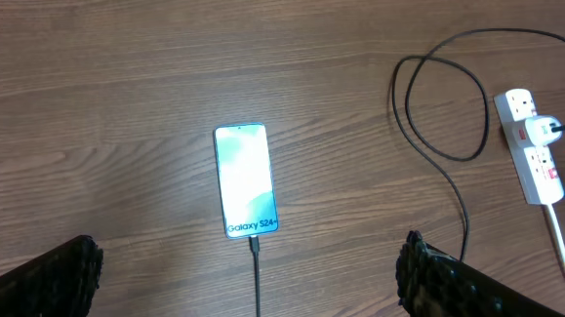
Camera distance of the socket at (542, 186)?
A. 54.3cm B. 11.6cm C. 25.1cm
A
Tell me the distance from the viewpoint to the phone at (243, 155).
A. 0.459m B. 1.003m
A
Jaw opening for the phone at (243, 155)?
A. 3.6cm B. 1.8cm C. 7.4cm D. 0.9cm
C
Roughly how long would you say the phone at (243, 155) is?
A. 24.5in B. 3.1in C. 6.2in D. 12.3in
C
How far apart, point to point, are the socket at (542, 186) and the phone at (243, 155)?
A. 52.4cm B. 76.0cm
A
